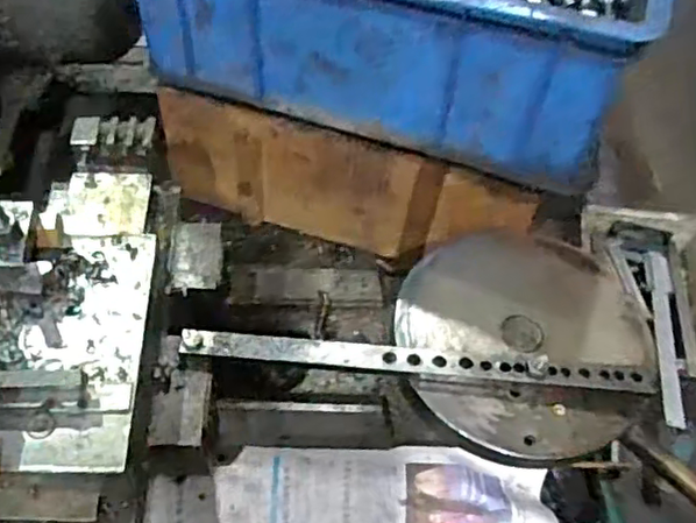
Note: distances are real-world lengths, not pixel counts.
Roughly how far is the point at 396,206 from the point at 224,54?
0.214m

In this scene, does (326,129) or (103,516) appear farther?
(326,129)

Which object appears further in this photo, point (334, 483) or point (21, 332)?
point (334, 483)

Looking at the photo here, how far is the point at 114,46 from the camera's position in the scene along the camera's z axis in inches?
27.38

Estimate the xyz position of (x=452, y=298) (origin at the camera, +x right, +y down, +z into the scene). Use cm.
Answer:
(7.7, 3.1, 56.7)

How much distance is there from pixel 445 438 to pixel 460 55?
274mm

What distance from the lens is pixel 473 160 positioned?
595mm

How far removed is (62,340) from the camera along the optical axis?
46.2 centimetres

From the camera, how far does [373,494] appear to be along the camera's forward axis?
1.887ft

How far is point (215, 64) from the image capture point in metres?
0.613

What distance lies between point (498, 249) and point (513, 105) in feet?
0.383

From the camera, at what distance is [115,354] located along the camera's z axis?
46.0 centimetres

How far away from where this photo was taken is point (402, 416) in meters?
0.545

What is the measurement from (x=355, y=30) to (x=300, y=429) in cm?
29.6

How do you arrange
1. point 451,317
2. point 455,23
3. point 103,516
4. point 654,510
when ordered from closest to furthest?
point 103,516 → point 455,23 → point 451,317 → point 654,510

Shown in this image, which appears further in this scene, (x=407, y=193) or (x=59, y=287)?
(x=407, y=193)

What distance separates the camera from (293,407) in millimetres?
521

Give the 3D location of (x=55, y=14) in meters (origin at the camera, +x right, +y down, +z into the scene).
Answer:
(-0.269, -0.223, 0.652)

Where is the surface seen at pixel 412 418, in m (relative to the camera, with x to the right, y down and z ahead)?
(0.046, 0.119, 0.543)

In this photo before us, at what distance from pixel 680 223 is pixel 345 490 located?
43.8 cm

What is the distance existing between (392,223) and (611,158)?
30.1 cm

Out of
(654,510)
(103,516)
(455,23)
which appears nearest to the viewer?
(103,516)

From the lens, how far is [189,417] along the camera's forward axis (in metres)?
0.496
